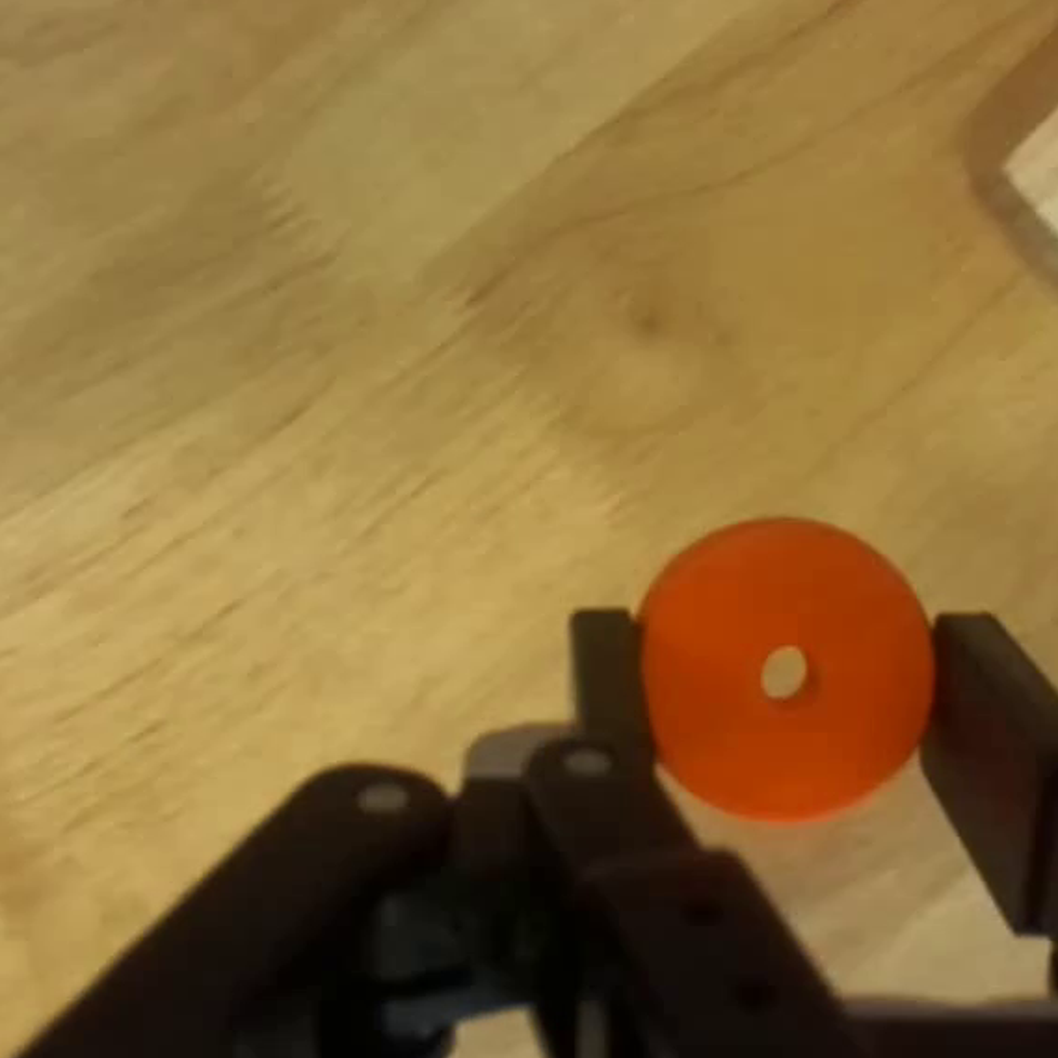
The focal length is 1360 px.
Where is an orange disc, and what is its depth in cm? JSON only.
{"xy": [791, 648], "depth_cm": 16.5}
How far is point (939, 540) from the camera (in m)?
0.26
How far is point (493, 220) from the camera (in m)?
0.24
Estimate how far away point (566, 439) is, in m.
0.24
